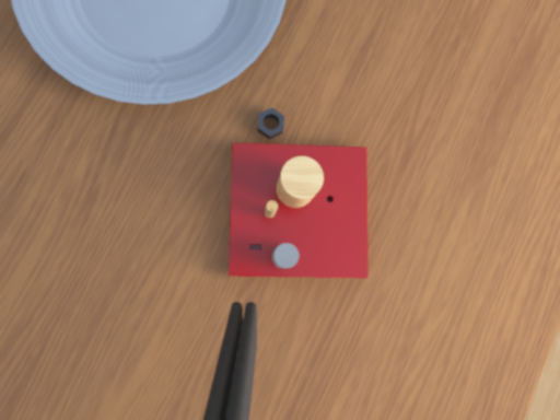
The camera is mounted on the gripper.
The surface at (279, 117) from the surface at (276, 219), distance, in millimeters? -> 77
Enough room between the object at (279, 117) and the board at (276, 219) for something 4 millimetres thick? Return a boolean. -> True
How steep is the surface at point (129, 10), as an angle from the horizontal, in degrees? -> 0
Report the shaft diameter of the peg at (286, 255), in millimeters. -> 16
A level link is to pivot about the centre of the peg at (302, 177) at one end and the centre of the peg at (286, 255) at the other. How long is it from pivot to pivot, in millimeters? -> 50
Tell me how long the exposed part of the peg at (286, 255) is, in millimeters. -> 26
